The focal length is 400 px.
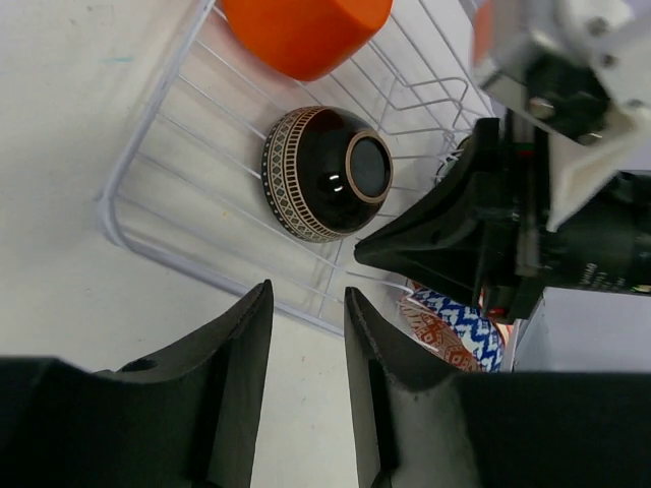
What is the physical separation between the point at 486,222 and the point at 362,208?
0.448ft

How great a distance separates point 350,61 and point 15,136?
0.295 meters

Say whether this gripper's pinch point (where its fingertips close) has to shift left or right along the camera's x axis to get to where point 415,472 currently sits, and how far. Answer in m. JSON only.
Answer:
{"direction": "right", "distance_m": 0.017}

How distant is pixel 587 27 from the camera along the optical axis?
0.112m

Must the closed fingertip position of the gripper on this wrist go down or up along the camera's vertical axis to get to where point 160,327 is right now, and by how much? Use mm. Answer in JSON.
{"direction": "down", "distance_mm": 38}

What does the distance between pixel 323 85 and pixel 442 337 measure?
10.07 inches

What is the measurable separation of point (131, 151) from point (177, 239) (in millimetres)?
65

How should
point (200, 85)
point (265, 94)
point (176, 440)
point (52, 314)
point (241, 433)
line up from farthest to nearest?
point (265, 94), point (200, 85), point (52, 314), point (241, 433), point (176, 440)

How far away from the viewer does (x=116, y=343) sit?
0.253m

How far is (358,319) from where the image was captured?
0.350ft

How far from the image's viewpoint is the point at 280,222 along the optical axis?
1.027 feet

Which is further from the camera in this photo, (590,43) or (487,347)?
(487,347)

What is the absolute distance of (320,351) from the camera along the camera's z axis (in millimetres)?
378

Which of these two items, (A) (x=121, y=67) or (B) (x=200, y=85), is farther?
(B) (x=200, y=85)

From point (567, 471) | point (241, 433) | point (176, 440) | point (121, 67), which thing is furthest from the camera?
point (121, 67)

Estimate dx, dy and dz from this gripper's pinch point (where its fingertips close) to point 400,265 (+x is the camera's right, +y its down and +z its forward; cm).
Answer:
(5.4, -0.6, 10.2)

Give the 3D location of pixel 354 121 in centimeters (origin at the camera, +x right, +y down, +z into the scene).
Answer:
(2.3, -9.4, 30.0)

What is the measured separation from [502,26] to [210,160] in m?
0.226

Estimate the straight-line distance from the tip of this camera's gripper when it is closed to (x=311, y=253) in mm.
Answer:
215

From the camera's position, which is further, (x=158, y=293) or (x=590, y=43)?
(x=158, y=293)

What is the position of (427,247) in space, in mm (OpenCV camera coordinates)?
(55, 0, 209)

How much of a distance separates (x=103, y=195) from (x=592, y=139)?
0.254 meters

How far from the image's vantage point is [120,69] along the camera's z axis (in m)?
0.252

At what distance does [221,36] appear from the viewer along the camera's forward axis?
0.300 metres

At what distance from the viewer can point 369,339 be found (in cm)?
9.2

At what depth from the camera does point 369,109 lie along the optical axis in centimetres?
41.9

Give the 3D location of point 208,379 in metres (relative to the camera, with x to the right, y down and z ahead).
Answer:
(-0.021, 0.024, 0.072)
